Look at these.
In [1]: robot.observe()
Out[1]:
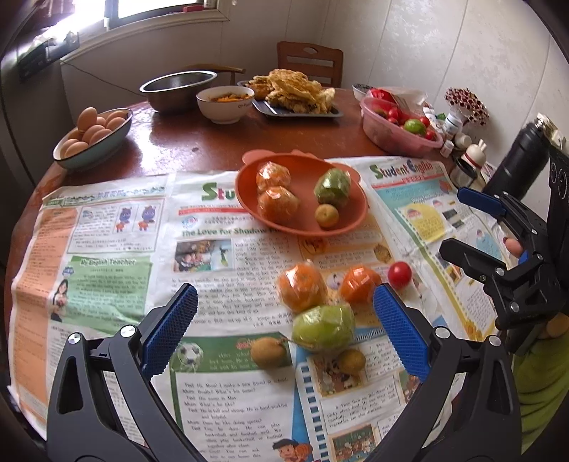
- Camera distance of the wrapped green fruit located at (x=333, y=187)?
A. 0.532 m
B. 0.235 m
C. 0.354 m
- B
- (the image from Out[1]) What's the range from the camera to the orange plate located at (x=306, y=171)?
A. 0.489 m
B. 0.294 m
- B
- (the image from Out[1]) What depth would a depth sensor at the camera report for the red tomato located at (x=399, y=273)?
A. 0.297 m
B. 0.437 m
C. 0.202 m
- C
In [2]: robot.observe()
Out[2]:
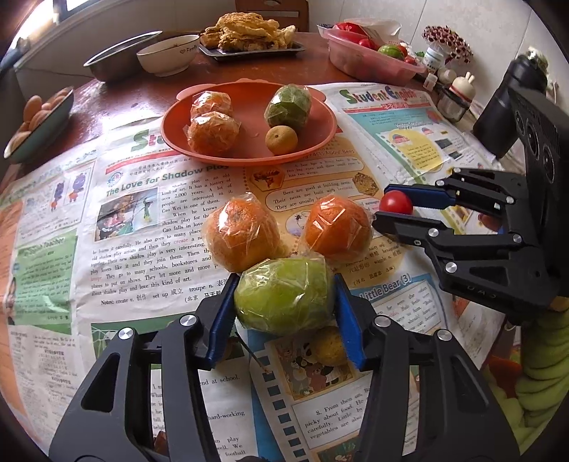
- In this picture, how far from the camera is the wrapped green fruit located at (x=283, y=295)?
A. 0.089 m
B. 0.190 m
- A
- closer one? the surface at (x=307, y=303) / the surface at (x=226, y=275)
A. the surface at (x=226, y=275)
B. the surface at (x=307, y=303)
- B
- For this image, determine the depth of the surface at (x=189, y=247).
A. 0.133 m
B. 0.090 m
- A
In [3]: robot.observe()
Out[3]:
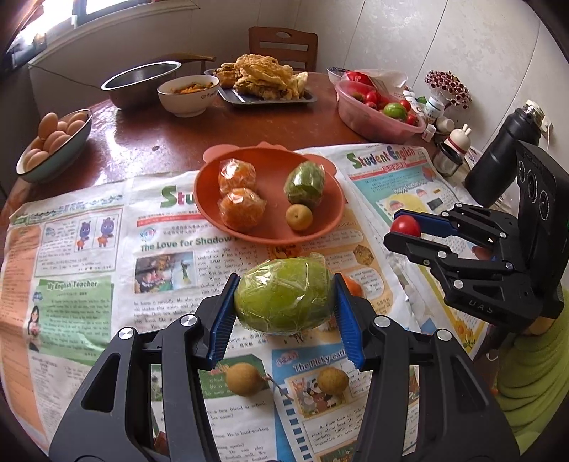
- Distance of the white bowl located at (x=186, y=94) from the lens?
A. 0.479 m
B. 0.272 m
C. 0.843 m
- B
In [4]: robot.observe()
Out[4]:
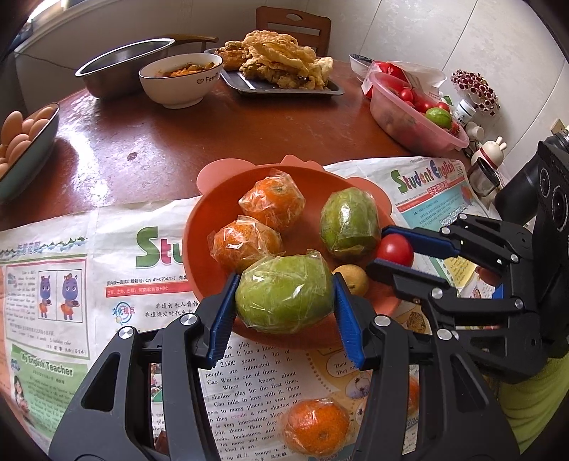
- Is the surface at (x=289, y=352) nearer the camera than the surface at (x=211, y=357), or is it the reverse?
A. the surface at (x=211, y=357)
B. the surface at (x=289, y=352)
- A
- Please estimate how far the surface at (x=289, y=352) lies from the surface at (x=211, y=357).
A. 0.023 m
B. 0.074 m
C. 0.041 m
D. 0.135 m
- B
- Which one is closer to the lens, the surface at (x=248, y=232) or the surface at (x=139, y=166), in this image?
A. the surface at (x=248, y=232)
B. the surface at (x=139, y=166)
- A
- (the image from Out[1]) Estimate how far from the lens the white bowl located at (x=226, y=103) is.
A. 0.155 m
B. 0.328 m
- B
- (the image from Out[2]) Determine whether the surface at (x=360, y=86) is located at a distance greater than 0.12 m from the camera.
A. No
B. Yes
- B
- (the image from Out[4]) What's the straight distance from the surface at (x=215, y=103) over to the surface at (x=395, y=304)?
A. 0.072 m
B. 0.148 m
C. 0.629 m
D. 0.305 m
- D
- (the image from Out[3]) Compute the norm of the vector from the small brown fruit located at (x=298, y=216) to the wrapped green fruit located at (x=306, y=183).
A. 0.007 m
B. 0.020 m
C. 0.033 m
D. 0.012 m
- C
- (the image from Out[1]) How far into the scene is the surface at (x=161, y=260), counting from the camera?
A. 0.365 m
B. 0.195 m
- B
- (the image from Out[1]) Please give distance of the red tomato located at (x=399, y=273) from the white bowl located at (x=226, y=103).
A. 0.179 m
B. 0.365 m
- B
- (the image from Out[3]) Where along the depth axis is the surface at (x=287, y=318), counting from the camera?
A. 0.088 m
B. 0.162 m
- A
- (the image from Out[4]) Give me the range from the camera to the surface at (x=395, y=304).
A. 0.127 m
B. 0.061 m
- A
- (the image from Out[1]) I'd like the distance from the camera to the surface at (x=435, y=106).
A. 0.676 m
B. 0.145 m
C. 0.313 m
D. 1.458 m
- A
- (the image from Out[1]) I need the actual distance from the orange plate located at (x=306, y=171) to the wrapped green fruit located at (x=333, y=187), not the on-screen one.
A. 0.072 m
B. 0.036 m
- A
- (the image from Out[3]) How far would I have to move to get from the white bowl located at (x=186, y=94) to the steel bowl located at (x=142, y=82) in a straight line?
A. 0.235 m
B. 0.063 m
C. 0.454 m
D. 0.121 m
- D
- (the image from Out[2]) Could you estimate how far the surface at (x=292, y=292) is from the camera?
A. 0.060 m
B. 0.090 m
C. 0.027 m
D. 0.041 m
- B
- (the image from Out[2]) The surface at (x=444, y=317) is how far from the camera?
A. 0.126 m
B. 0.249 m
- A
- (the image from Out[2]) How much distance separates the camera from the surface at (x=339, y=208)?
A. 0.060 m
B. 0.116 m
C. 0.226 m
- B
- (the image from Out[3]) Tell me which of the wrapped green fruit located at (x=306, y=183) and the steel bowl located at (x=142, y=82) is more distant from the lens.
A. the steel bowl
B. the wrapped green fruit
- A
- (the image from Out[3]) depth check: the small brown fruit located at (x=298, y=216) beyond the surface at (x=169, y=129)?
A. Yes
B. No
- B
